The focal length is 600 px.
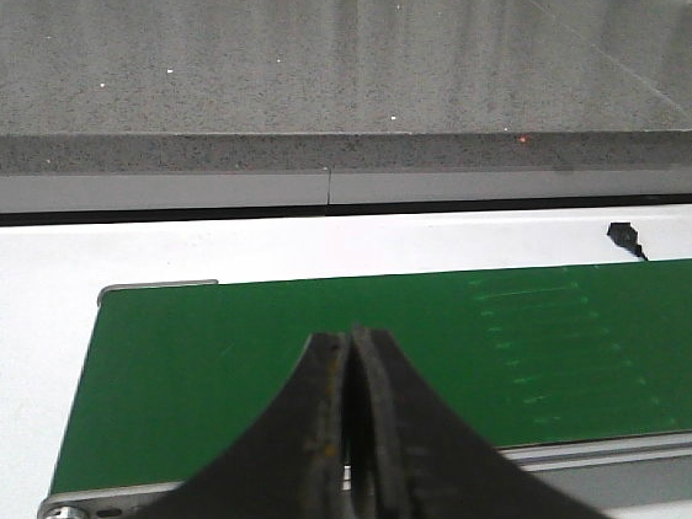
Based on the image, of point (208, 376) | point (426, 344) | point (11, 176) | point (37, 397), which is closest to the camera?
point (208, 376)

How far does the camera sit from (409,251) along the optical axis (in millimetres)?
581

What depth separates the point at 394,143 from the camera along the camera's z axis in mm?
576

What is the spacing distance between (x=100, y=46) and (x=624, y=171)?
61.3 cm

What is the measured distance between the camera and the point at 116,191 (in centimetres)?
58.0

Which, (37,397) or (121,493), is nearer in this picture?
(121,493)

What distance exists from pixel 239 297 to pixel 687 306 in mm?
314

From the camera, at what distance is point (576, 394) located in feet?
1.193

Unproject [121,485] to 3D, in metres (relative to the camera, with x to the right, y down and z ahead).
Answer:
(-0.111, 0.111, 0.305)

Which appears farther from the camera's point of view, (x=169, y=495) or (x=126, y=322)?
(x=126, y=322)

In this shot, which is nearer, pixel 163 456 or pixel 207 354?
pixel 163 456

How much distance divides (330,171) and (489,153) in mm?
159

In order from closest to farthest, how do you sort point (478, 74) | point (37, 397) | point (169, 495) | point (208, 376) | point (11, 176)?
point (169, 495)
point (208, 376)
point (37, 397)
point (11, 176)
point (478, 74)

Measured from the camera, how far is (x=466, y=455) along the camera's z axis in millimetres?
74

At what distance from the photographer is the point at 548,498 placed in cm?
6.4

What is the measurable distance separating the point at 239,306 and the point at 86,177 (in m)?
0.256

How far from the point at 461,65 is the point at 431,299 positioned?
40.9 cm

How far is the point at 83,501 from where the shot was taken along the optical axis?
0.298m

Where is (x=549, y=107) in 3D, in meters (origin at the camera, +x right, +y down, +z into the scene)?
(0.215, -0.160, 0.632)

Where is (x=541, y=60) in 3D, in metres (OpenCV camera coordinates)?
(0.245, -0.250, 0.753)

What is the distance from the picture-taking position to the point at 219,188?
592 mm

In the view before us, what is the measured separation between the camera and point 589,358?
38.7 cm

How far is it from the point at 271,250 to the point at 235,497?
514 mm
